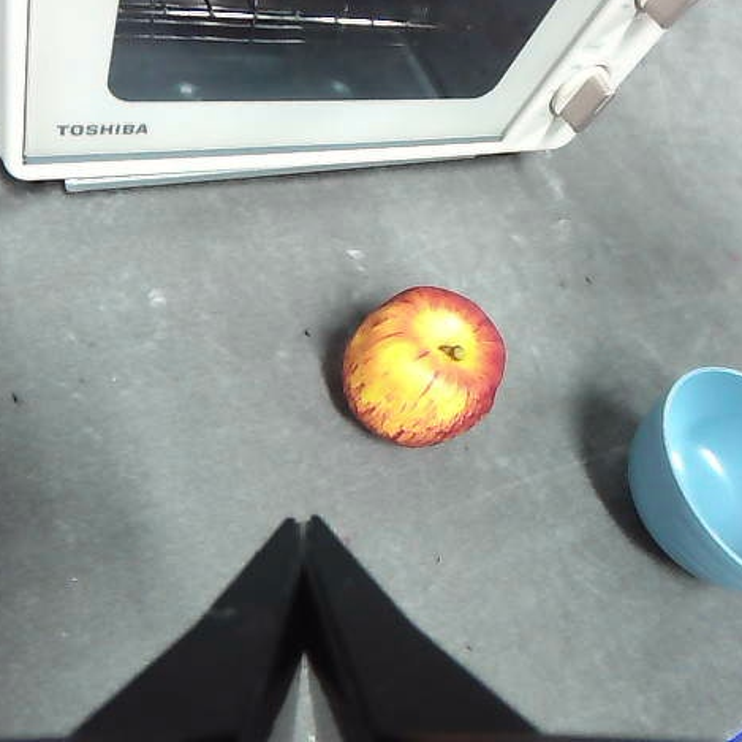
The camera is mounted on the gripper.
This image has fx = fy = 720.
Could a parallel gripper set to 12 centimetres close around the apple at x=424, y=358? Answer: Yep.
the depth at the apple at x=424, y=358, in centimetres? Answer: Roughly 32.6 centimetres.
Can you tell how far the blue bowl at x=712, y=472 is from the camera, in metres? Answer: The depth is 0.426 metres.
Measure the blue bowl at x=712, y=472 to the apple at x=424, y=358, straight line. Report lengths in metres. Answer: About 0.222 metres.
